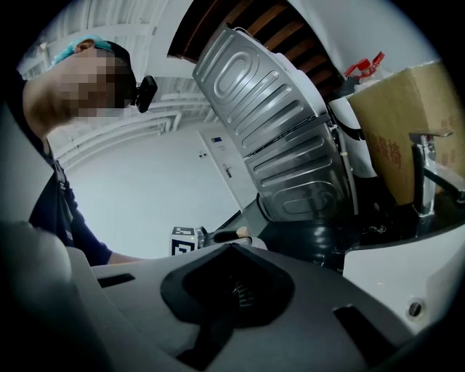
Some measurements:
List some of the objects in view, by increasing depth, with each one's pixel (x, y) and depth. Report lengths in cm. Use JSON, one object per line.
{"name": "black and white marker cube", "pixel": [183, 240], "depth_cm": 20.5}
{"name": "white door", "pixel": [220, 147], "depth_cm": 248.5}

